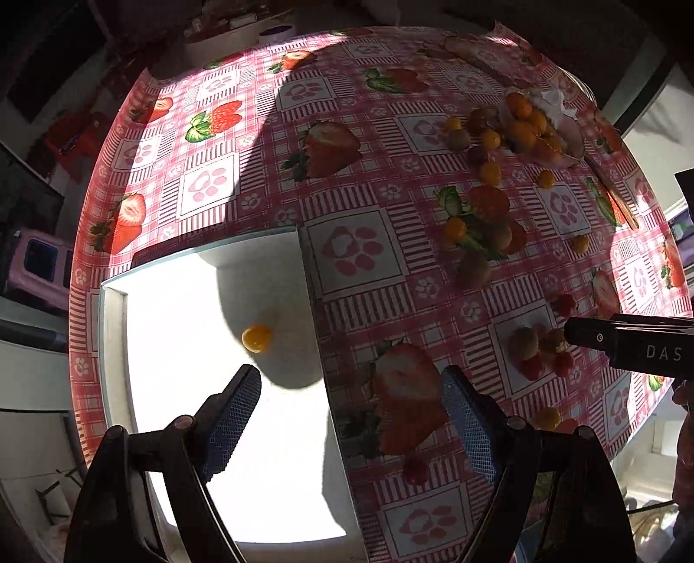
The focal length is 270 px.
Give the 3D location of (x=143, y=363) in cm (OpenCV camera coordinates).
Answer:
(-18.9, 6.2, 18.8)

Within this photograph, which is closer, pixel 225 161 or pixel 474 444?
pixel 474 444

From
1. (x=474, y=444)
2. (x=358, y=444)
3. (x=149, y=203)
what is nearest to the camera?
(x=474, y=444)

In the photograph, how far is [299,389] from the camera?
0.184 m

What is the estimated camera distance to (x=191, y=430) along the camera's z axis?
0.065 meters

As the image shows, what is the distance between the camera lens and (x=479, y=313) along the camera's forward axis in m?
0.198

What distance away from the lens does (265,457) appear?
0.556 ft

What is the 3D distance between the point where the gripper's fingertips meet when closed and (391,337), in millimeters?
72

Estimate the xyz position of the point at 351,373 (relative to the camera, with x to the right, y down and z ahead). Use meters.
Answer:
(0.001, 0.056, 0.189)

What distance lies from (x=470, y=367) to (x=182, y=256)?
0.244m

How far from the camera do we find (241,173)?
238 millimetres

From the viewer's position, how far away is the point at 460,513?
0.155 meters

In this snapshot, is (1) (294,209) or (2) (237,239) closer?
(2) (237,239)

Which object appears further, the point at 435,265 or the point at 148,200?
the point at 148,200

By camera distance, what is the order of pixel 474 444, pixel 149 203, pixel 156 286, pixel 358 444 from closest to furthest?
pixel 474 444 < pixel 358 444 < pixel 156 286 < pixel 149 203

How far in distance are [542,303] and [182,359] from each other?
31.8 centimetres

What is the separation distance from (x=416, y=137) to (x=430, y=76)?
0.162 metres

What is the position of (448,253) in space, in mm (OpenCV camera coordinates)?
(82, -34, 210)

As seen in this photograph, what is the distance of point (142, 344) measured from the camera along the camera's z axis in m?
0.192

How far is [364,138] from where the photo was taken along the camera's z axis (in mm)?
244

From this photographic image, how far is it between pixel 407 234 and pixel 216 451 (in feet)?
0.657

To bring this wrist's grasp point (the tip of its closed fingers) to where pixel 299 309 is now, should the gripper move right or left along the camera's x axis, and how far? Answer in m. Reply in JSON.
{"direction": "left", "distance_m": 0.037}

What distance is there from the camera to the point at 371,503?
0.162m

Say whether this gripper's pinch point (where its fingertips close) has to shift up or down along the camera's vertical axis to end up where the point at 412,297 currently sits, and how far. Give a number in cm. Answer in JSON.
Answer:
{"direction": "up", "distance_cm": 3.3}

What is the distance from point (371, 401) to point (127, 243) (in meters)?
0.300

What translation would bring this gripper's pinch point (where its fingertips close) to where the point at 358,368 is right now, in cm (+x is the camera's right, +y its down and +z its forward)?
(0.7, 1.8, 5.9)

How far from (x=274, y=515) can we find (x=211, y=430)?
0.536 ft
